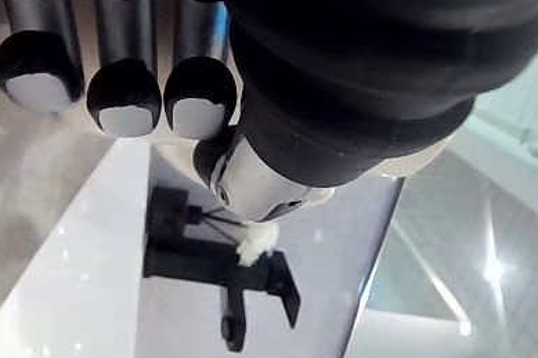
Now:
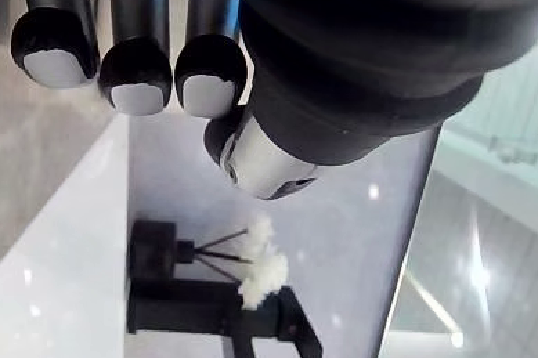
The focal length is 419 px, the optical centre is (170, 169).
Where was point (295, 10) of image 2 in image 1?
on the gripper
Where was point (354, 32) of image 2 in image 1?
on the gripper
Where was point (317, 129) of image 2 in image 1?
on the gripper
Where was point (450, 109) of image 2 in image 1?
on the gripper
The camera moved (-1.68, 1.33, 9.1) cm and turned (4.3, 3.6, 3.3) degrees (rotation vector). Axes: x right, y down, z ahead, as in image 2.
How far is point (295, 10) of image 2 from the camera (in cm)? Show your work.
In image 1: it moves with the camera, so can't triangulate
Depth: about 6.2 cm
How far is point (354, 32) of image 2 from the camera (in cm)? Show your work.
In image 1: it moves with the camera, so can't triangulate
Depth: about 6.0 cm
